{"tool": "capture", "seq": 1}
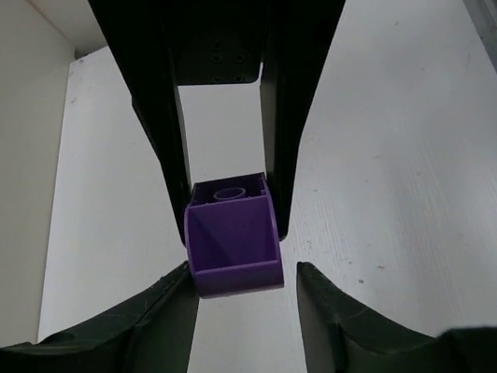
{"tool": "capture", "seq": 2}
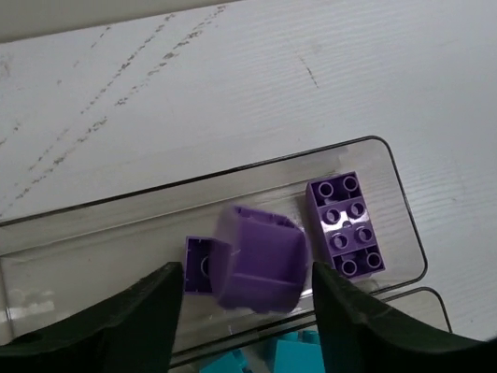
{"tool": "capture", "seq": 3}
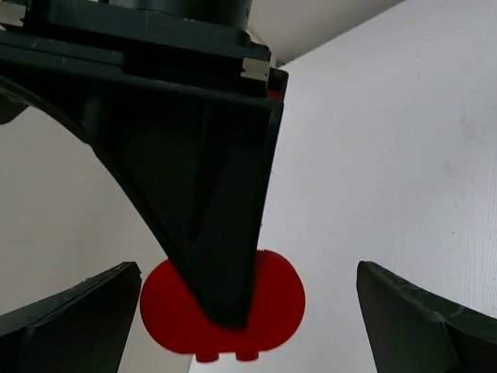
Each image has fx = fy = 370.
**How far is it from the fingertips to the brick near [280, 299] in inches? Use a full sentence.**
The gap from the gripper tips to the brick near [280, 299] is around 0.8 inches.

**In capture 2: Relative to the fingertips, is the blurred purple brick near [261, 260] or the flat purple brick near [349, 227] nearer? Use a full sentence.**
Out of the blurred purple brick near [261, 260] and the flat purple brick near [349, 227], the TCP is closer to the blurred purple brick.

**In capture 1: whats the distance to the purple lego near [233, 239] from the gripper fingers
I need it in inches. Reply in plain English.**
Distance from the fingertips to the purple lego near [233, 239]: 0.6 inches.

